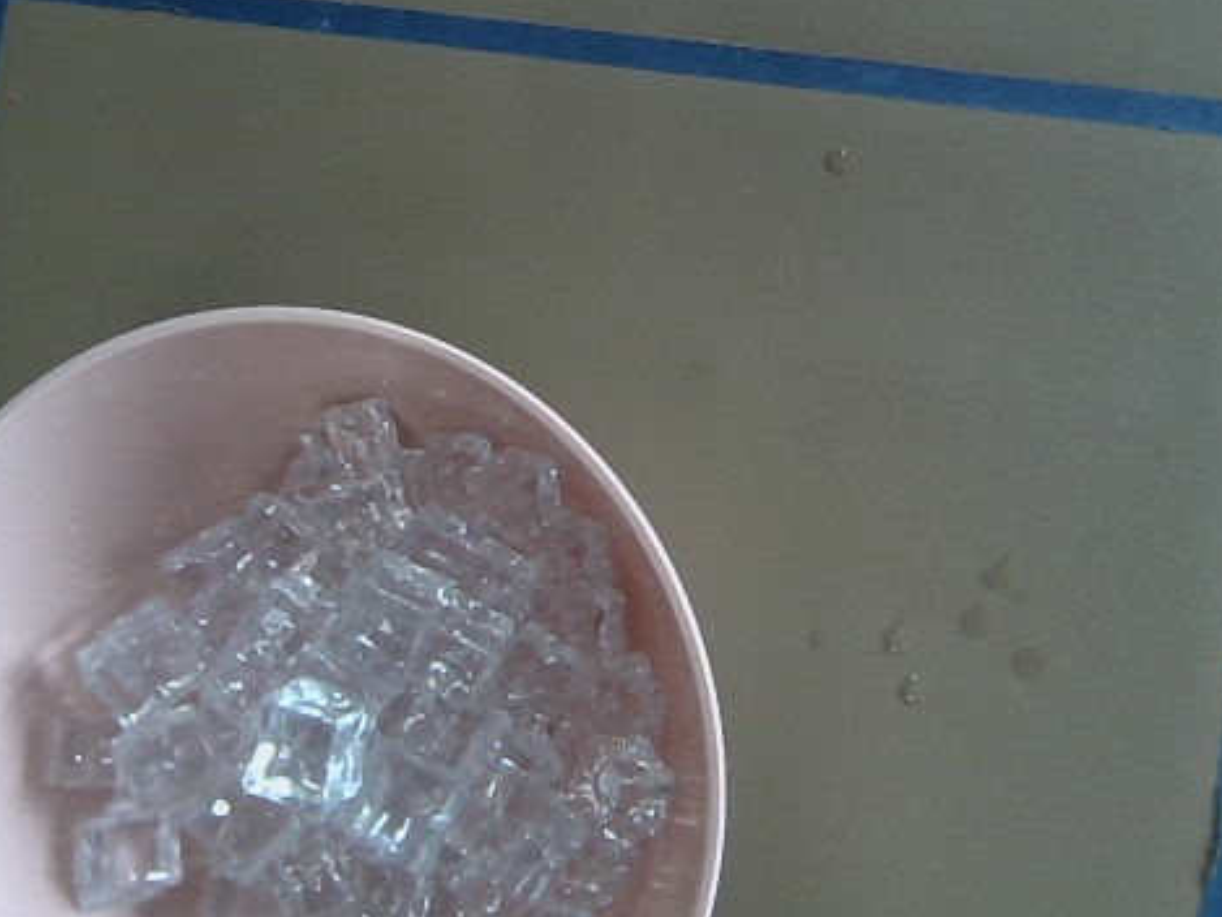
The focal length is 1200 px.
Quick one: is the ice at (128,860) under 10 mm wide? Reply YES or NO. NO
